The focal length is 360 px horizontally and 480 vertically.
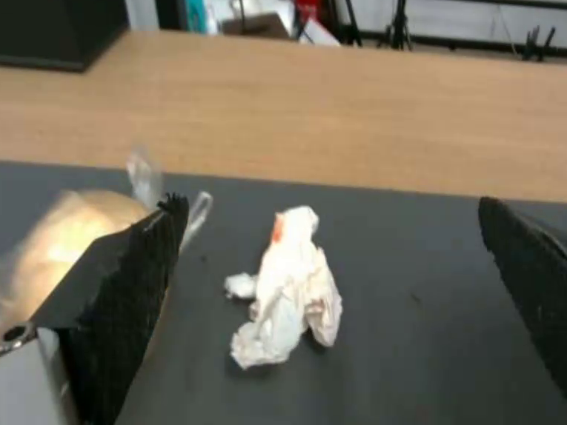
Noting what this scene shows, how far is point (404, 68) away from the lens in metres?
0.443

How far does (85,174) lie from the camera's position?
292mm

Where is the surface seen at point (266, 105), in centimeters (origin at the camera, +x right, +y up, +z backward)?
(-1.7, 8.3, -37.6)

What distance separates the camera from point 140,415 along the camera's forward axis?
18.1cm

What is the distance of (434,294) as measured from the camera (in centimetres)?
22.4

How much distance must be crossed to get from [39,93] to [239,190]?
0.240m

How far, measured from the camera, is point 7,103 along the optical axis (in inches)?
14.29

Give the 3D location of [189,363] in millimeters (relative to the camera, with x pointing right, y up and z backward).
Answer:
(-49, -60, -197)

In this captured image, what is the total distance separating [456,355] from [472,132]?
0.236 meters

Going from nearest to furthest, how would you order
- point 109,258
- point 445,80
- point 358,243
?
point 109,258, point 358,243, point 445,80

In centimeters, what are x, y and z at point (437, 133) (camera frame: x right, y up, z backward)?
(15.9, 6.1, -36.3)

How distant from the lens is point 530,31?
95.52 inches

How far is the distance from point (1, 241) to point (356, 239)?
23.7 centimetres

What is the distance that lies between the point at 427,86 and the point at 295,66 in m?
0.159

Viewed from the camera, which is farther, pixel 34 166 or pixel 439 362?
pixel 34 166

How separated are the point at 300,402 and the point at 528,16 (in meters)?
2.991

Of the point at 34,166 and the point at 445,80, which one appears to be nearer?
the point at 34,166

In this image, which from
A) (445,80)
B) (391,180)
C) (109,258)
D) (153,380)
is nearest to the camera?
(109,258)

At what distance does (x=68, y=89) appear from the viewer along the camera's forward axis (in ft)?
1.253

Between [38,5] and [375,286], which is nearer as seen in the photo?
[375,286]

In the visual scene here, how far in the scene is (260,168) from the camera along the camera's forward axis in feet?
1.027

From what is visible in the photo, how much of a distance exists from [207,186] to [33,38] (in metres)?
0.264

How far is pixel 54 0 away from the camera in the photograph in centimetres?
38.1
